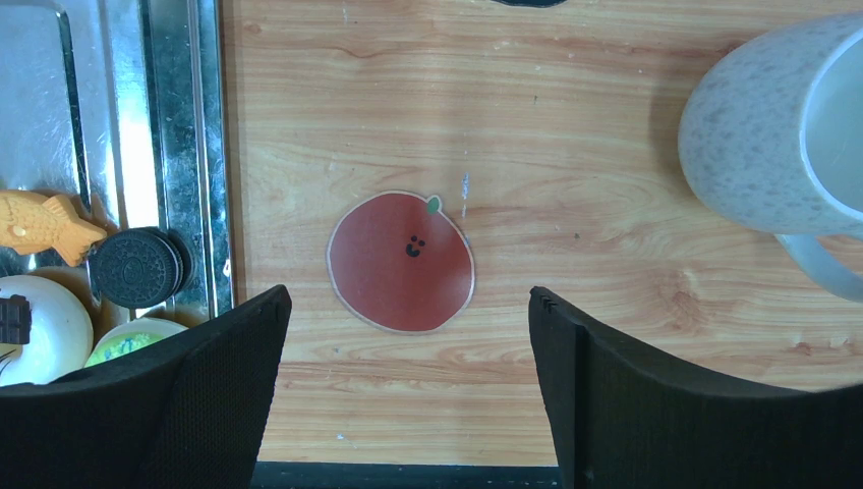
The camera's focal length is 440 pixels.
Of the orange pastry located at (43, 224) and the white mug located at (771, 124), how many sit further left in the photo than the white mug located at (771, 124): none or one? one
Scrolling through this picture from its lower end, which of the orange pastry located at (43, 224) or the white mug located at (771, 124) do you come across first? the orange pastry
Which side of the white mug located at (771, 124) would you tap to send it away from the middle of the picture, right or left? left
Which half of the photo would a careless crop have to discard to lose the orange pastry located at (43, 224), left or right? left
